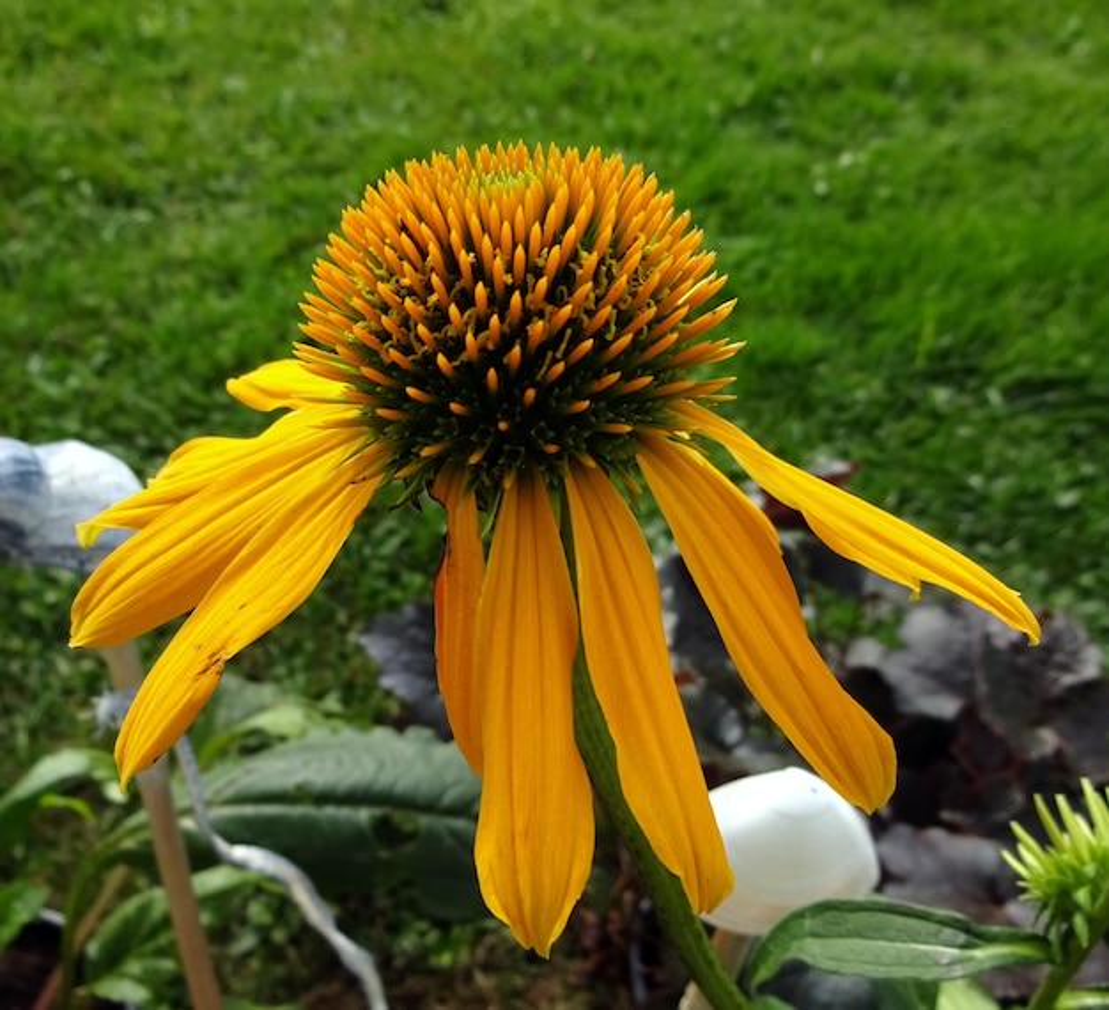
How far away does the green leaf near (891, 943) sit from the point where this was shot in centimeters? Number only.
18.1
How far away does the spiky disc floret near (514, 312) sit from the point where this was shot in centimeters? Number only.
17.2
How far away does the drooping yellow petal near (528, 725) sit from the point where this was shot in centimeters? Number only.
15.9
